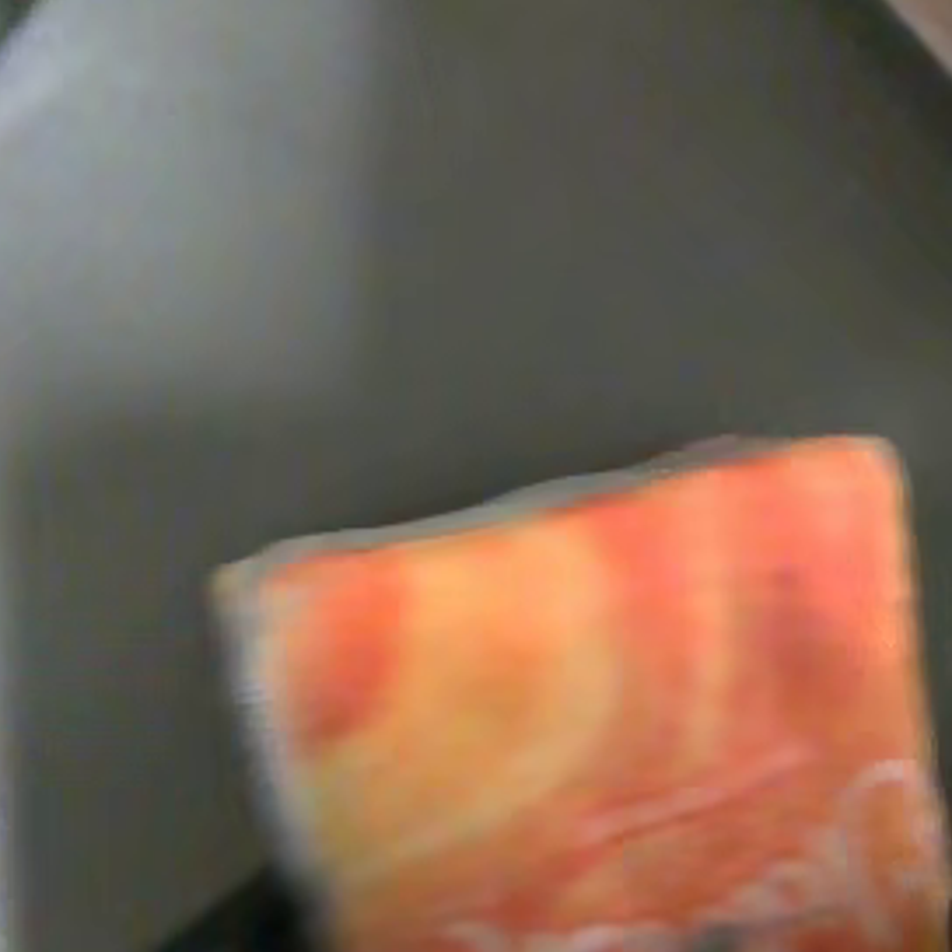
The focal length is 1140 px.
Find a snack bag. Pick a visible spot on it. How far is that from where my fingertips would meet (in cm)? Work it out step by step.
Where the fingertips would meet: at (619, 927), depth: about 9.5 cm
Snack bag: at (589, 701), depth: about 8.5 cm
Ahead = object depth - fingertip depth = 8.5 - 9.5 = -1.0 cm
Right of the fingertips: about -0.2 cm
Down from the fingertips: about -2.1 cm
Total distance = sqrt(ahead^2 + right^2 + down^2) = sqrt((-1.0)^2 + (-0.2)^2 + (-2.1)^2) = 2.3 cm
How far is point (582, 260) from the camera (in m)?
0.107
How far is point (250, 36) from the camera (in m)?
0.097
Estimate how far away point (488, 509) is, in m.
0.104
